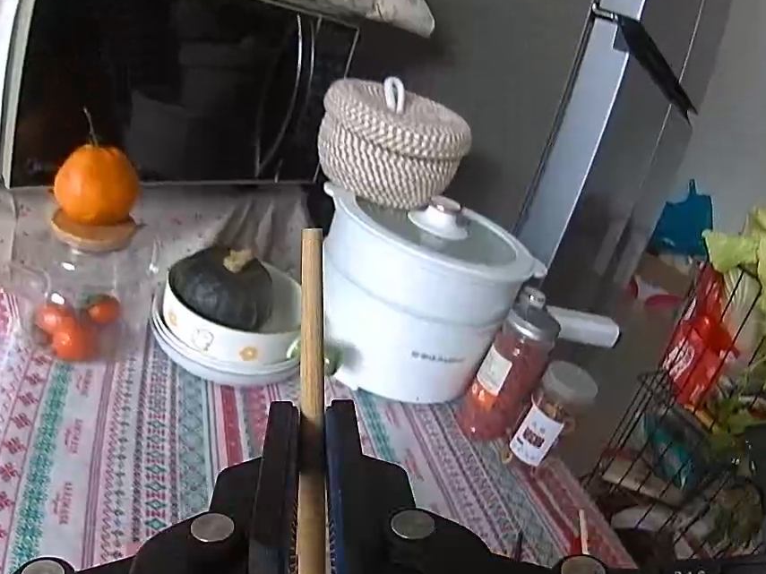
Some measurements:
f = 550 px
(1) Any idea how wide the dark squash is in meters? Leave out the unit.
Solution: 0.106
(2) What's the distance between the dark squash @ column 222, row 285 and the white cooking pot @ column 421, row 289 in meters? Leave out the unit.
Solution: 0.192
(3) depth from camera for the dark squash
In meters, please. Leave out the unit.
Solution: 0.524
